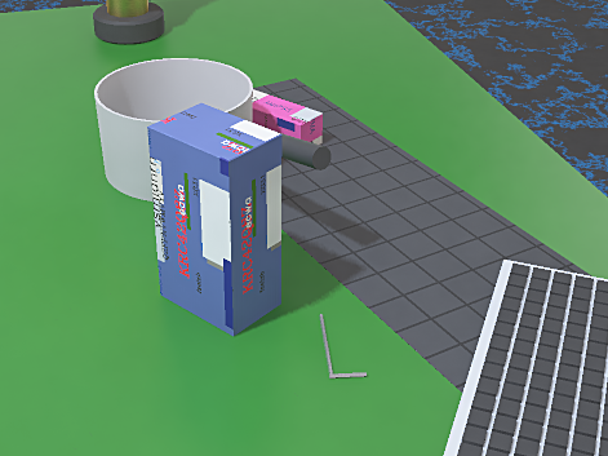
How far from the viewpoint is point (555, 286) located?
862mm

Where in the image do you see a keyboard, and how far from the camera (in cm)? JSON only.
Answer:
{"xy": [546, 412], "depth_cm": 72.6}

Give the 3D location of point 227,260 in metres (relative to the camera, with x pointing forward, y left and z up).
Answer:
(0.780, 0.062, -0.026)

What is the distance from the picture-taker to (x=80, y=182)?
1043 mm

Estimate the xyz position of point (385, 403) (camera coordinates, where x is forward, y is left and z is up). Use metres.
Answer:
(0.752, -0.064, -0.138)

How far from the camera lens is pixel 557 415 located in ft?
2.362

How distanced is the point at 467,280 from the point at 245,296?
0.219 m

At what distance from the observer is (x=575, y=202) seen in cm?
102.4

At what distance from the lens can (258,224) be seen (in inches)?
31.08

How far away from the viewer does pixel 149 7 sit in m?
1.428

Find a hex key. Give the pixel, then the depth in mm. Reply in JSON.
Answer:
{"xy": [328, 357], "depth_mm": 794}

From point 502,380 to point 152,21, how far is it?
84.8 centimetres

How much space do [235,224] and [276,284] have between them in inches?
3.93

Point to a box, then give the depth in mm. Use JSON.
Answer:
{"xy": [217, 215], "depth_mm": 765}

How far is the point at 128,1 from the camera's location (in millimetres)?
1377

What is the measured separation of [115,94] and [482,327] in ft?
1.631

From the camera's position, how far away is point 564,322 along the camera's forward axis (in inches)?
32.36
